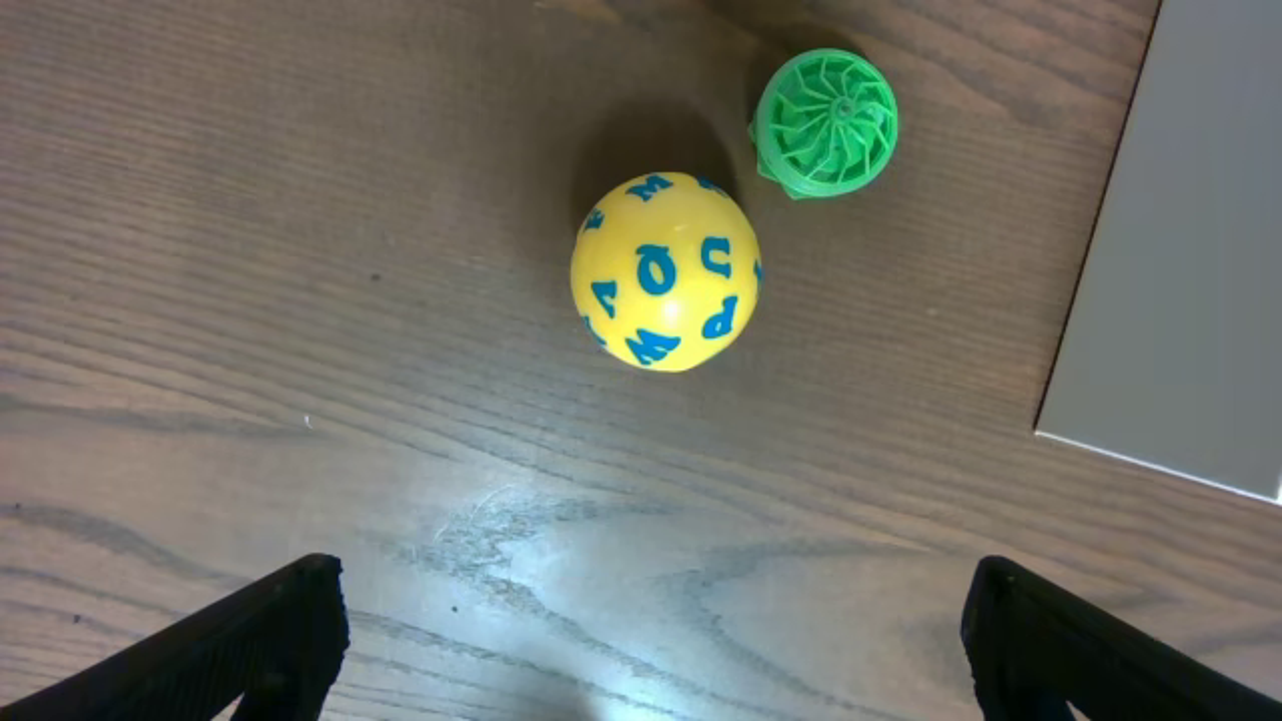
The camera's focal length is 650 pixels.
Operator: depth from camera for the round green ribbed toy
Use cm.
Robot: 22.7
Operator: Give your best guess for how wide the round green ribbed toy is. Use cm.
Robot: 5.1
